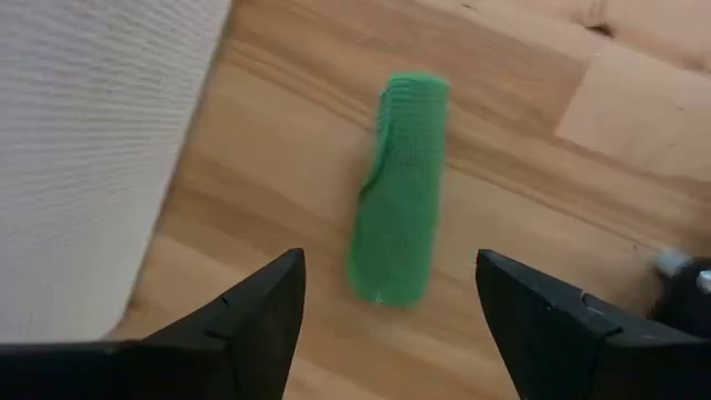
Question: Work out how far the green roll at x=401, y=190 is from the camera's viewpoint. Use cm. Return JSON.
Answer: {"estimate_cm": 15.5}

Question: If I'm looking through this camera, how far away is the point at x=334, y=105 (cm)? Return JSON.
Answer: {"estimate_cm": 17.8}

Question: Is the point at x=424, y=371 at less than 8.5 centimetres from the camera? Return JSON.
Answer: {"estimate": false}

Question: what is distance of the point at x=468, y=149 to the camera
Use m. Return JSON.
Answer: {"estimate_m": 0.169}

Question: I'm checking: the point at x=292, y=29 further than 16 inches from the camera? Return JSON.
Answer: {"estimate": false}

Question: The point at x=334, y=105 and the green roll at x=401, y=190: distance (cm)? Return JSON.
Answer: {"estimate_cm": 5.7}

